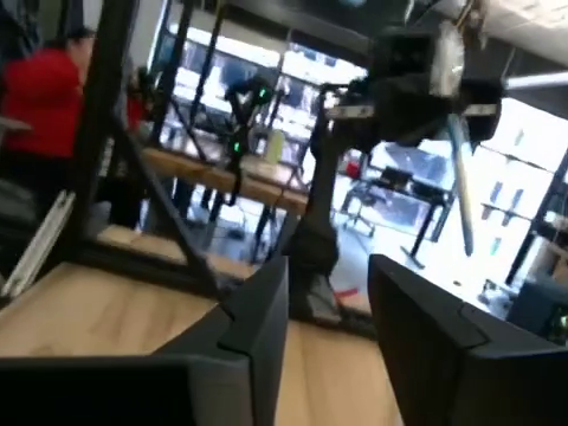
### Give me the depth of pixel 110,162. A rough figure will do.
160 centimetres, roughly.

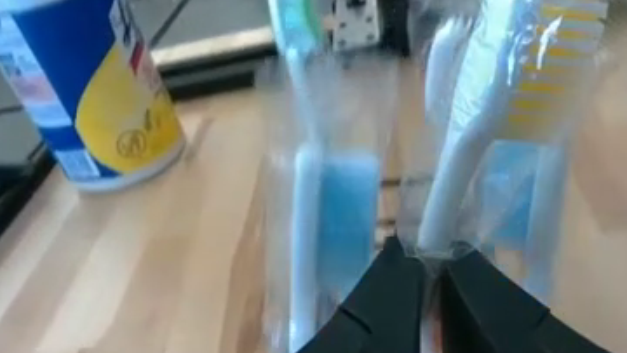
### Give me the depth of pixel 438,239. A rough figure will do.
10 centimetres, roughly.

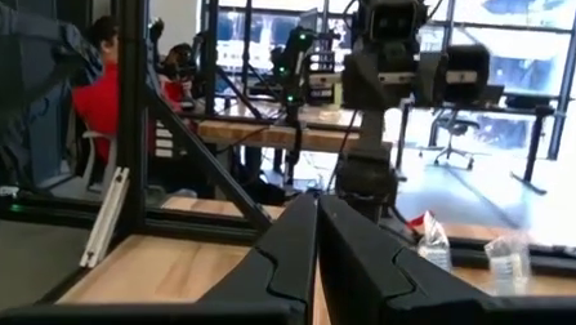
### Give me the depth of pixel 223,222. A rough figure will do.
69 centimetres, roughly.

